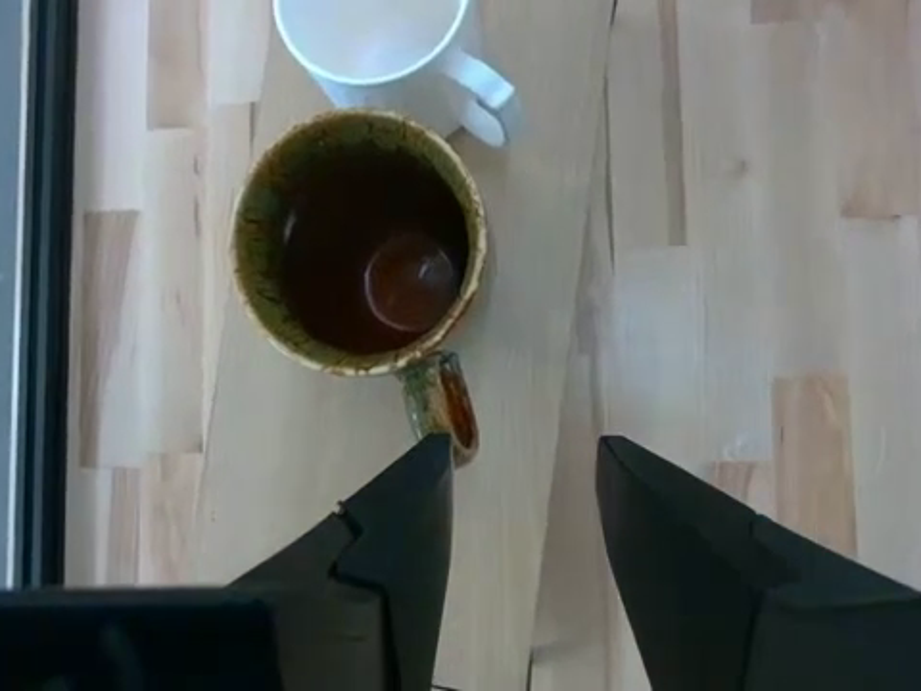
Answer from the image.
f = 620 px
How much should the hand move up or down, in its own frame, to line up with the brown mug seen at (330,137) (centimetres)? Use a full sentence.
The TCP, moving up or down in the end effector's frame to center on the brown mug seen at (330,137), needs to go 5.1 centimetres up.

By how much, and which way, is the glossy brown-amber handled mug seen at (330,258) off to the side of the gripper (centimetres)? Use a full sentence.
Centering the tool tip on the glossy brown-amber handled mug seen at (330,258) calls for a sideways translation of 7.9 centimetres left.

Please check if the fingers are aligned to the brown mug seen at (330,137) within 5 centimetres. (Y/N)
N.

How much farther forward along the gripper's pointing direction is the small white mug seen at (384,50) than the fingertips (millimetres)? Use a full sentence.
The approach depth from the fingertips to the small white mug seen at (384,50) is about 205 millimetres.

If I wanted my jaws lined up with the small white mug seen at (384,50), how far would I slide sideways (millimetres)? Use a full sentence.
The TCP must translate sideways to align with the small white mug seen at (384,50), by 49 millimetres left.

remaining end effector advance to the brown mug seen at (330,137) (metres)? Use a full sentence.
Moving straight along its axis, the tool tip reaches the level of the brown mug seen at (330,137) after 0.158 metres.

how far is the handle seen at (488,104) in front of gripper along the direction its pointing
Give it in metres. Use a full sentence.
The remaining forward travel before the fingers are even with the handle seen at (488,104) is 0.193 metres.

